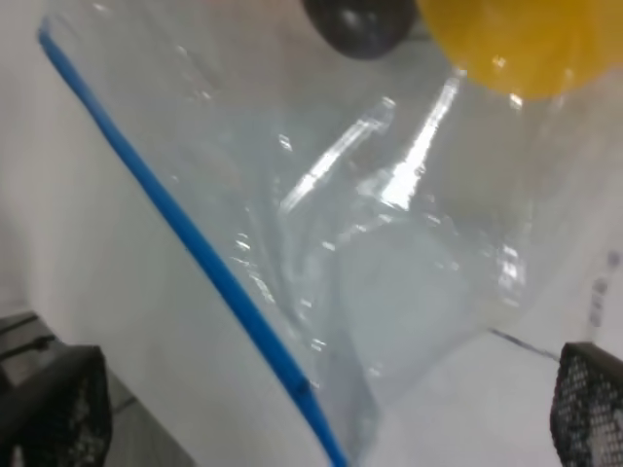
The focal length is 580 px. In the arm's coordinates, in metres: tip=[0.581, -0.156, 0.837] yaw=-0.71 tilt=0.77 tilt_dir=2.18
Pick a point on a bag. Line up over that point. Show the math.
Bag: at (389, 253)
Going straight down, the gripper lands at: (567, 265)
Error right in the image ≈ -0.076 m
Error up in the image ≈ -0.008 m (measured in the arm's xy plane; from this camera angle, the point appears above the landing spot)
Image right, in the arm's axes = (cos(yaw), sin(yaw)) = (cos(-0.71), sin(-0.71)) = (0.758, -0.652)
Image up, in the arm's axes = (-sin(yaw), cos(yaw)) = (0.652, 0.758)
Move = error right × image right + error up × image up = -0.076 × (0.758, -0.652) + (-0.008) × (0.652, 0.758) = (-0.063, 0.043) m
Target = tip + move = (0.581, -0.156) + (-0.063, 0.043) = (0.518, -0.113) m
Length of the move = √((-0.063)² + 0.043²) = 0.076 m
Lined up already (within 0.02 m)? 0.076 ≥ 0.02, so no
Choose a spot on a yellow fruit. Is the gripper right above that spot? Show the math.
Yellow fruit: at (525, 40)
Going straight down, the gripper lands at: (567, 265)
Error right in the image ≈ -0.020 m
Error up in the image ≈ 0.078 m
Image right, in the arm's axes = (cos(yaw), sin(yaw)) = (cos(-0.71), sin(-0.71)) = (0.758, -0.652)
Image up, in the arm's axes = (-sin(yaw), cos(yaw)) = (0.652, 0.758)
Move = error right × image right + error up × image up = -0.020 × (0.758, -0.652) + 0.078 × (0.652, 0.758) = (0.036, 0.072) m
Target = tip + move = (0.581, -0.156) + (0.036, 0.072) = (0.617, -0.084) m
Length of the move = √(0.036² + 0.072²) = 0.080 m
Lined up (within 0.02 m)? 0.080 ≥ 0.02, so no
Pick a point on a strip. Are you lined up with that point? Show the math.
Strip: at (194, 242)
Going straight down, the gripper lands at: (567, 265)
Error right in the image ≈ -0.226 m
Error up in the image ≈ -0.027 m (measured in the arm's xy plane; from this camera angle, the point appears above the landing spot)
Image right, in the arm's axes = (cos(yaw), sin(yaw)) = (cos(-0.71), sin(-0.71)) = (0.758, -0.652)
Image up, in the arm's axes = (-sin(yaw), cos(yaw)) = (0.652, 0.758)
Move = error right × image right + error up × image up = -0.226 × (0.758, -0.652) + (-0.027) × (0.652, 0.758) = (-0.189, 0.127) m
Target = tip + move = (0.581, -0.156) + (-0.189, 0.127) = (0.392, -0.029) m
Length of the move = √((-0.189)² + 0.127²) = 0.228 m
Lined up (within 0.02 m)? 0.228 ≥ 0.02, so no
